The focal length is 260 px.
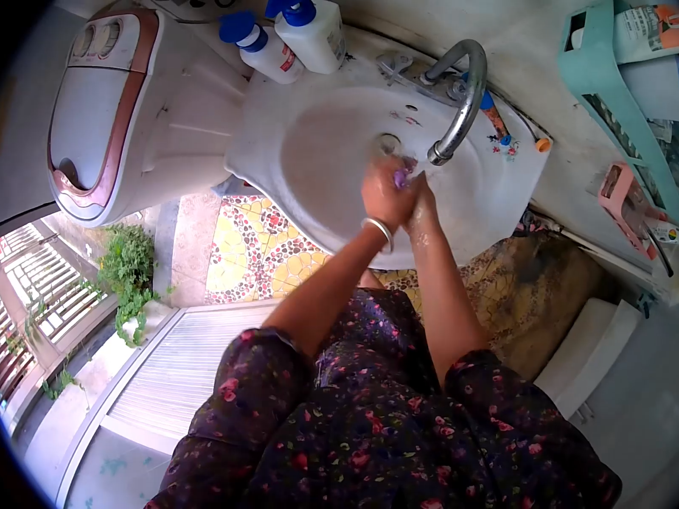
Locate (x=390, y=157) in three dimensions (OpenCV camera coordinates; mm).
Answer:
(77, -151, 383)

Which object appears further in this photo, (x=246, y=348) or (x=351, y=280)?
(x=351, y=280)

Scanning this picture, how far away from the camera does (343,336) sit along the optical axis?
0.70 meters

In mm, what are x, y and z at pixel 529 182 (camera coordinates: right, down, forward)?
(382, -147, 412)

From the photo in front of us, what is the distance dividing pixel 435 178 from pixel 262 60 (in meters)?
0.34

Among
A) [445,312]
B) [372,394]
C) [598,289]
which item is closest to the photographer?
[372,394]

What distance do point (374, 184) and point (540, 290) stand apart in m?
1.68

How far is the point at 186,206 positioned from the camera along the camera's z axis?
1.22 metres

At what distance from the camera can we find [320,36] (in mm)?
228

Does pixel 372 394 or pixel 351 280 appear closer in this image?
pixel 372 394

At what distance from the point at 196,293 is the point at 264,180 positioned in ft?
4.06

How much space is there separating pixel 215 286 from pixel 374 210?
1275 millimetres

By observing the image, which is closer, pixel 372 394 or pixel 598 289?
pixel 372 394

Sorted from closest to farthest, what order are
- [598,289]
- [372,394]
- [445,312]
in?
[372,394], [445,312], [598,289]

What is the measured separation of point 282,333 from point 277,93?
40.3 centimetres

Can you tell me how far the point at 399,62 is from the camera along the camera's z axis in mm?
317

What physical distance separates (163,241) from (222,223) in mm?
469

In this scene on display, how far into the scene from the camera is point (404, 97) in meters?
0.40

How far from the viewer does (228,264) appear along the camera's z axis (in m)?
1.33

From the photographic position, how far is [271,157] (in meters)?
0.45

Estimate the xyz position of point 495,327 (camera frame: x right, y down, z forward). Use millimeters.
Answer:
(1055, 506, 1504)

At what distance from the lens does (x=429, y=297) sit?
374 millimetres

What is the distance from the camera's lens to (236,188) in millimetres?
697
